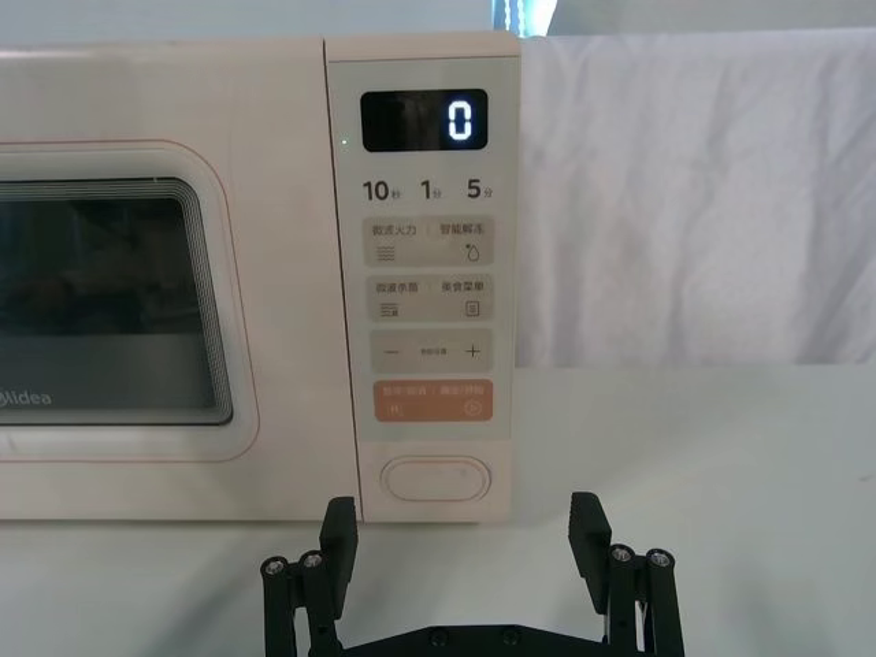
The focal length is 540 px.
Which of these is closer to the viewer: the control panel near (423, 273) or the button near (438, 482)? The control panel
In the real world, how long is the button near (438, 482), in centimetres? Around 5.8 centimetres
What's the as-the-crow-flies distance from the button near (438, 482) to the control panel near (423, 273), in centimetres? Around 11.4 centimetres
